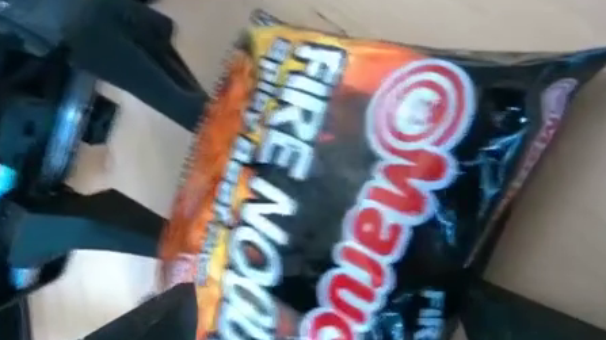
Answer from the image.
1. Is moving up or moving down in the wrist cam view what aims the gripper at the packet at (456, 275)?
In my own camera frame, to point at the packet I have to go up.
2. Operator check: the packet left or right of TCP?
The packet lies to the gripper's right.
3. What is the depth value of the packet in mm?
Looking through the camera, the packet is about 89 mm away.
